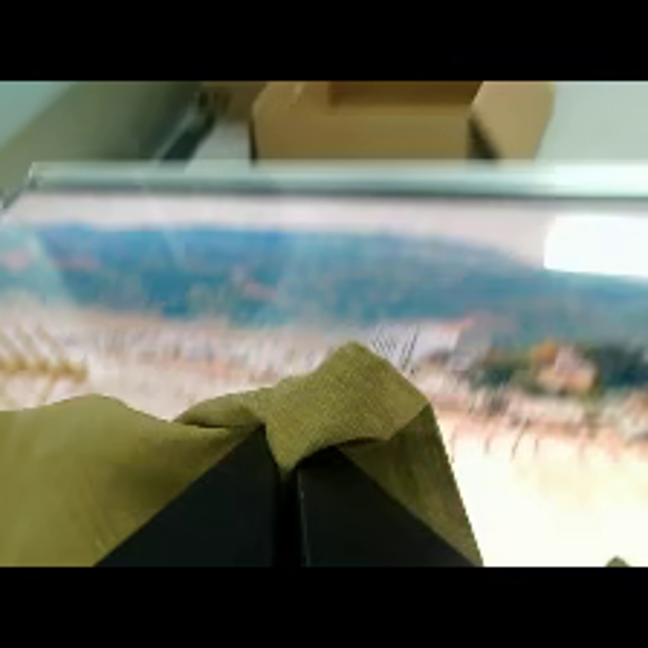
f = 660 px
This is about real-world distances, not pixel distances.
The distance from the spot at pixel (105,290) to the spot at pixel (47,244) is 22.4 cm.
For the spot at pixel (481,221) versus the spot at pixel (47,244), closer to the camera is the spot at pixel (481,221).
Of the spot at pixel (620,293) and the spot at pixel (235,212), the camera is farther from the spot at pixel (235,212).
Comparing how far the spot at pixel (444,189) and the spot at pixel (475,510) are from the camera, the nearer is the spot at pixel (475,510).
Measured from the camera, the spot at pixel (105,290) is 106.3 cm away.
